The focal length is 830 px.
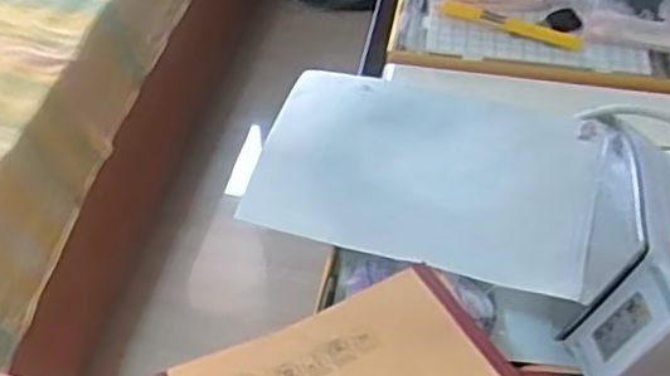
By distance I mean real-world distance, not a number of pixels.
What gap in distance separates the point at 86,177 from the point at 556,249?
102.2 cm

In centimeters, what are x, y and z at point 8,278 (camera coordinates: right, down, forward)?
(-43.7, 12.1, 109.9)

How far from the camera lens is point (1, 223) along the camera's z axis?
1.13 meters

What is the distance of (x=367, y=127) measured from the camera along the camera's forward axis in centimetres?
61.2

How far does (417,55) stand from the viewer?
79.8 cm

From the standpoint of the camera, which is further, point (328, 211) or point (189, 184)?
point (189, 184)

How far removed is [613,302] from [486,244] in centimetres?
8.9

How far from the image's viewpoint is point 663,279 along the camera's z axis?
0.46 m

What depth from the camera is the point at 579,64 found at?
796 mm

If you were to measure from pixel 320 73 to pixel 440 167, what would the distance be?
131 mm

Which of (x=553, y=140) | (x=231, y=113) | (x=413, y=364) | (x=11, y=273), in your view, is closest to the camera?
(x=413, y=364)

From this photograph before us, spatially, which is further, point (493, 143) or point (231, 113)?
point (231, 113)

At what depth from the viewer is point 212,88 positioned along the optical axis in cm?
203.4

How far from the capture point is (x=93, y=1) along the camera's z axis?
1449mm

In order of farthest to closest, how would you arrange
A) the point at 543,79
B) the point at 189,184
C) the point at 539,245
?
the point at 189,184 > the point at 543,79 > the point at 539,245

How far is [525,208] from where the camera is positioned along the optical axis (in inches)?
21.97

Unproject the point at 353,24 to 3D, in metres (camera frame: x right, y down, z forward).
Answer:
(0.049, -0.436, 2.211)

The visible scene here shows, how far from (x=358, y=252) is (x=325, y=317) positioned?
0.09 metres

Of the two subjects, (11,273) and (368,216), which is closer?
(368,216)

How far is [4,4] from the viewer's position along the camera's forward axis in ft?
4.68

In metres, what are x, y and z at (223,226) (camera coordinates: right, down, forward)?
(-0.247, 0.087, 1.824)

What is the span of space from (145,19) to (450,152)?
1144mm

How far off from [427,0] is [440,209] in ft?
1.13
